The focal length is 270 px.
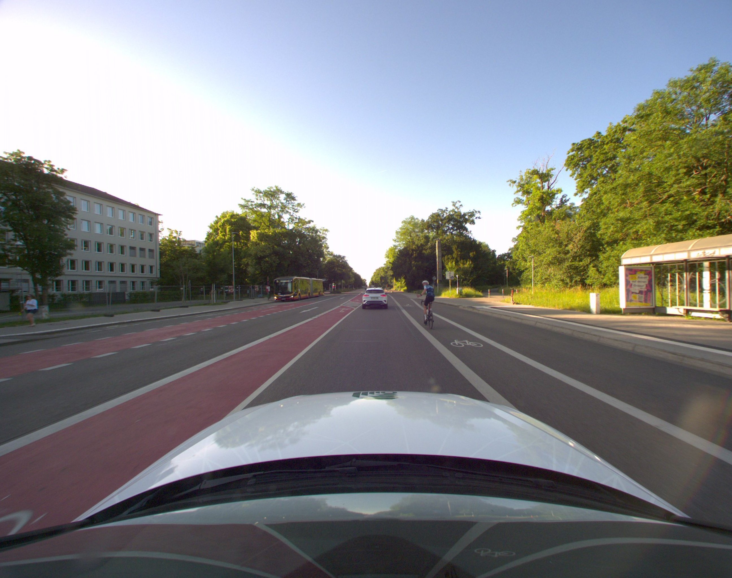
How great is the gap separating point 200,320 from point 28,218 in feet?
98.3

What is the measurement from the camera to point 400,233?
7613 cm

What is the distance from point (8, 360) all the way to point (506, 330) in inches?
551

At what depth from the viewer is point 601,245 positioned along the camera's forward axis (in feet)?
84.2

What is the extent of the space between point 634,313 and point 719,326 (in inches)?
164

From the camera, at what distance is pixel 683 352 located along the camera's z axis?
220 inches

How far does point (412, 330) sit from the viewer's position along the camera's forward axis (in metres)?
9.65

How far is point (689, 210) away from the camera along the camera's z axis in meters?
18.7

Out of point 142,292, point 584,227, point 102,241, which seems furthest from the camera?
point 142,292

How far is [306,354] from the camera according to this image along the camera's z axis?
6369mm

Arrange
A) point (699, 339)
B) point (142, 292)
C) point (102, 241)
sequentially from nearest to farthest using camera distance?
point (699, 339) < point (102, 241) < point (142, 292)

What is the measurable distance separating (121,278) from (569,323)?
65.4 meters

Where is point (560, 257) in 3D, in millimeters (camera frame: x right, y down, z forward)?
(19728, -3074, 28555)

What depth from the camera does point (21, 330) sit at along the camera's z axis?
12.8 m

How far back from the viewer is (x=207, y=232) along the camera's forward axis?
6536 centimetres

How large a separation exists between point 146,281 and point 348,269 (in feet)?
148

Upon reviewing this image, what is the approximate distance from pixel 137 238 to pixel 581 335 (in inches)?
2683

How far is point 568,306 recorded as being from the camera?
15.7m

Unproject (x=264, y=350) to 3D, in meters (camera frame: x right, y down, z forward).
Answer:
(-2.64, 1.54, 6.75)

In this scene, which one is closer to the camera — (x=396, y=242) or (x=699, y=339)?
(x=699, y=339)

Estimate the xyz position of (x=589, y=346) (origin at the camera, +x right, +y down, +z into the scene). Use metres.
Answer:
(5.47, 1.45, 6.85)

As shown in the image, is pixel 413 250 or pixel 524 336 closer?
pixel 524 336

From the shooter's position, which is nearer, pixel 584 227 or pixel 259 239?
pixel 584 227
